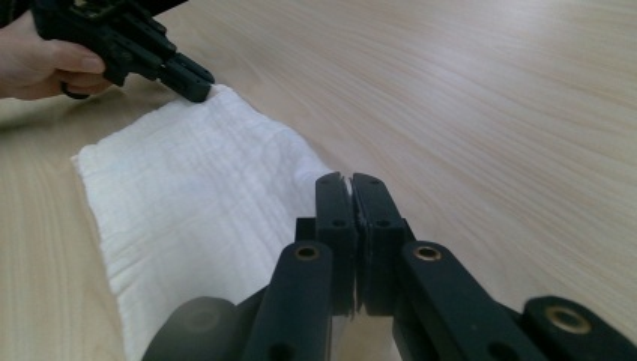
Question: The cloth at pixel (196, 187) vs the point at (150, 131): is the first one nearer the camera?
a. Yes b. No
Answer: a. Yes

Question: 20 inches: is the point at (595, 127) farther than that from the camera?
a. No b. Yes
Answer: a. No

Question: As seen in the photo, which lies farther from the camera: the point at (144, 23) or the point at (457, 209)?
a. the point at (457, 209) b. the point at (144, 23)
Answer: b. the point at (144, 23)

